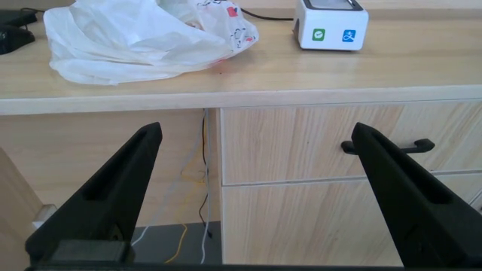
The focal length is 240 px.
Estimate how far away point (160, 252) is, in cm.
109.0
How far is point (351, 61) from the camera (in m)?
0.36
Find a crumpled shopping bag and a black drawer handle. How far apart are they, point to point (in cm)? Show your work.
Crumpled shopping bag: pixel (143, 41), depth ≈ 23.8 cm
Black drawer handle: pixel (422, 143), depth ≈ 34.9 cm
Difference in the image plane ≈ 37.7 cm
Depth difference = 34.9 − 23.8 = 11.1 cm
Straight-line distance = √(difference in the image plane² + depth difference²) = √(37.7² + 11.1²) = 39.3 cm
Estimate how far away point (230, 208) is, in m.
0.43
